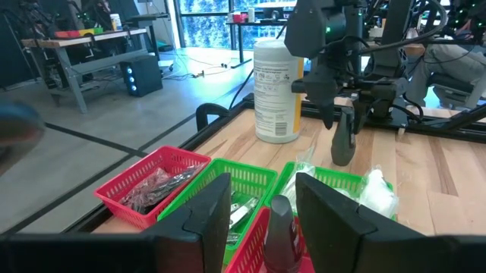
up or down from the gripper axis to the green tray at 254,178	down
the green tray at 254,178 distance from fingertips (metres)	0.29
